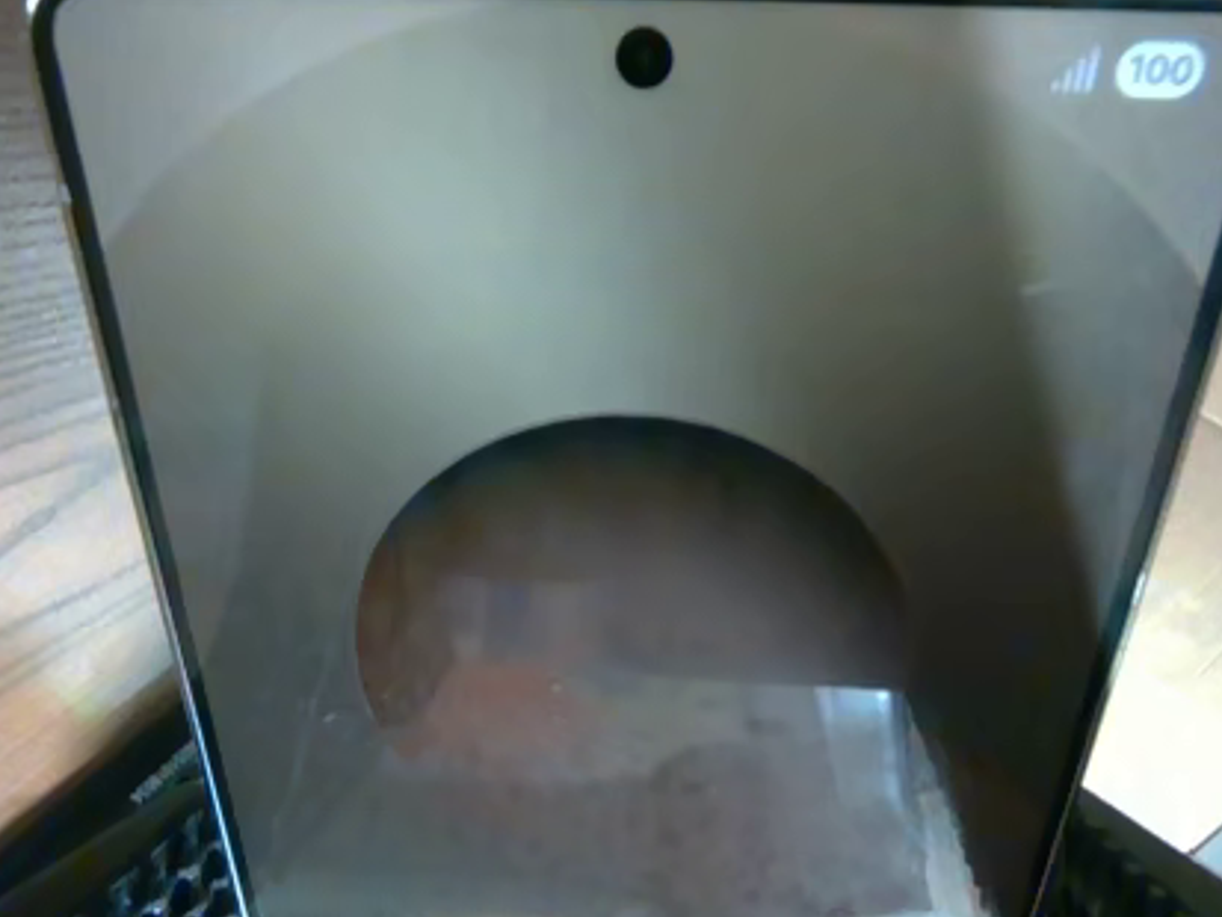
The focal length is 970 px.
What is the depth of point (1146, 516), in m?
0.072
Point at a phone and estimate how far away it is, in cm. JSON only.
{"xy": [661, 291], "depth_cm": 6.8}
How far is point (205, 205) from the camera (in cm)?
6.5
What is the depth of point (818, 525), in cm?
7.5
